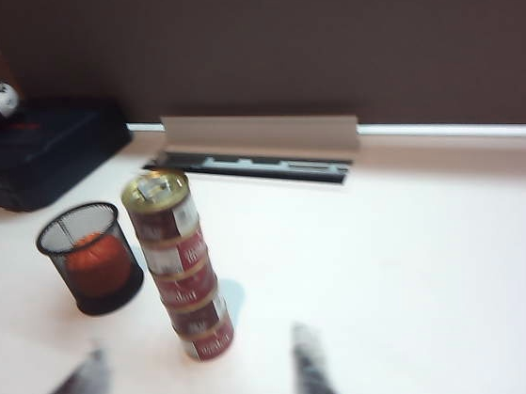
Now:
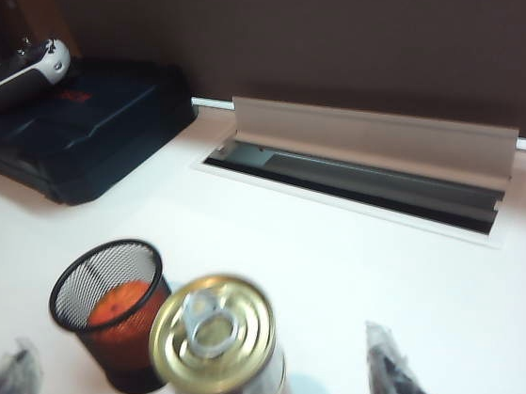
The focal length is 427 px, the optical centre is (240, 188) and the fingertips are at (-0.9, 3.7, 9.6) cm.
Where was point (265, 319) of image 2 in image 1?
[184, 182]
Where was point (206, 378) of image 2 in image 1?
[153, 205]
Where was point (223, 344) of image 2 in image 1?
[161, 192]
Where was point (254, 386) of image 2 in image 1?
[179, 211]
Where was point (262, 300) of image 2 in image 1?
[182, 176]
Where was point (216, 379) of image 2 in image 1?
[158, 205]
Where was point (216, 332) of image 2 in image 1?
[157, 189]
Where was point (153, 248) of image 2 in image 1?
[110, 205]
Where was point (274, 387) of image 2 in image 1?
[192, 219]
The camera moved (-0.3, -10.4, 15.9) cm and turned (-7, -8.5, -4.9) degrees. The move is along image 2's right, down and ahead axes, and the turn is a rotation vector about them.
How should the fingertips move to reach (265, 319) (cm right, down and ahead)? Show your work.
Same point in image 1: (184, 182)
Lens distortion: small
Corrected for the turn = (184, 182) rotated by (7, 8.5, 4.9) degrees = (250, 128)
Disparity in y = 128 - 319 = -191 px
Pixels from centre = 128 - 188 = -60 px
Depth = (focal length · move down - pixels from centre · move ahead) / disparity = (427 · (-10.4) - (-60) · 15.9) / (-191) = (-4440.8 - (-954)) / (-191) = -3486.8 / (-191) = 18.3 cm
Right of the camera = (x - centre x) · depth / focal length = (265 - 240) · 18.3 / 427 = 1.1 cm
Down from the camera = (y - centre y) · depth / focal length = (319 - 188) · 18.3 / 427 = 5.6 cm
Offset = (right, down, depth) - fingertips = (1.1, 5.6, 18.3) - (-0.9, 3.7, 9.6) = (2.0, 1.9, 8.7) cm
Between the fingers? no
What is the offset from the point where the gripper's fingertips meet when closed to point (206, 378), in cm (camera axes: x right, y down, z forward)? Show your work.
Same point in image 1: (153, 205)
Lens distortion: small
Corrected for the turn = (153, 205) rotated by (7, 8.5, 4.9) degrees = (218, 148)
Disparity in y = 148 - 378 = -230 px
Pixels from centre = 148 - 188 = -40 px
Depth = (focal length · move down - pixels from centre · move ahead) / disparity = (427 · (-10.4) - (-40) · 15.9) / (-230) = (-4440.8 - (-636)) / (-230) = -3804.8 / (-230) = 16.5 cm
Right of the camera = (x - centre x) · depth / focal length = (206 - 240) · 16.5 / 427 = -1.3 cm
Down from the camera = (y - centre y) · depth / focal length = (378 - 188) · 16.5 / 427 = 7.3 cm
Offset = (right, down, depth) - fingertips = (-1.3, 7.3, 16.5) - (-0.9, 3.7, 9.6) = (-0.4, 3.6, 6.9) cm
Between the fingers? no
